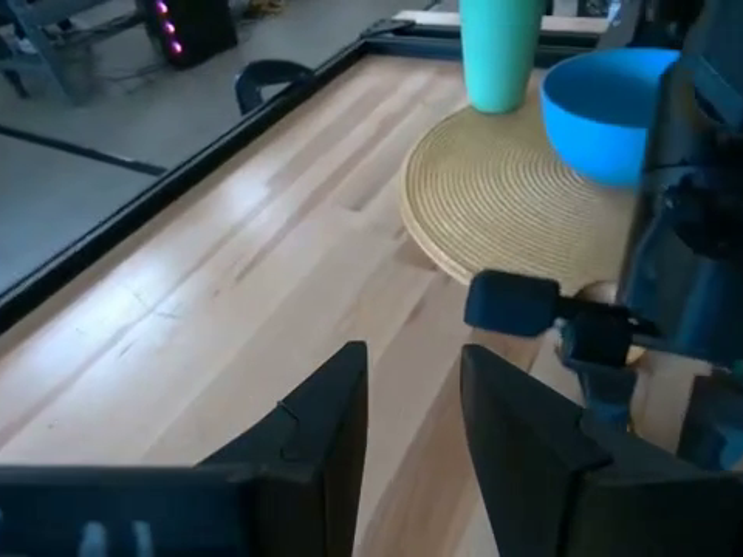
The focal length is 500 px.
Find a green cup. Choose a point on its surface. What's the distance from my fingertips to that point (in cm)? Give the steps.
Where the fingertips would meet: pixel (423, 370), depth ~ 11.0 cm
Green cup: pixel (494, 78), depth ~ 50.8 cm
Forward = object depth - fingertip depth = 50.8 - 11.0 = 39.8 cm
Right of the fingertips ~ 11.0 cm
Down from the fingertips ~ -22.8 cm
Straight-line distance = sqrt(forward**2 + right**2 + down**2) = sqrt(39.8**2 + 11.0**2 + (-22.8)**2) = 47.2 cm
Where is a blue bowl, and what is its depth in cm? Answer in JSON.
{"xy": [601, 85], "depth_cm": 45.6}
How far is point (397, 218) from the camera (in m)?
0.428
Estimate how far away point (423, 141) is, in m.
0.512
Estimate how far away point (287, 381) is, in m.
0.317
